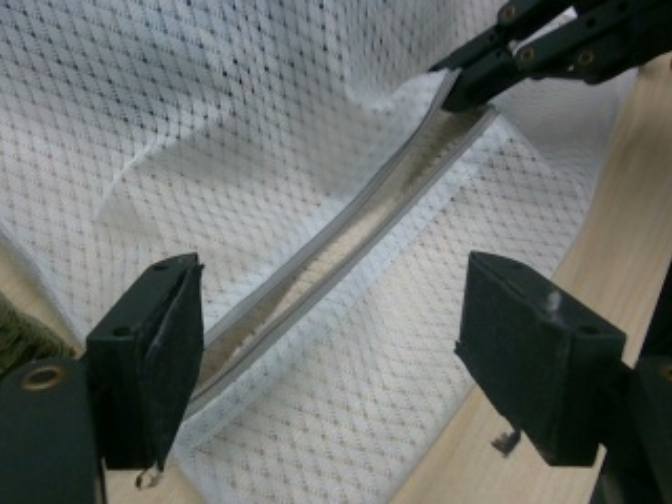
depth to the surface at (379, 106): 21.8 centimetres
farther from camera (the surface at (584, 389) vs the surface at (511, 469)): the surface at (511, 469)
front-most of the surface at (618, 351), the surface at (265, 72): the surface at (618, 351)
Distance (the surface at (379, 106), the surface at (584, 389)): 17.2 centimetres
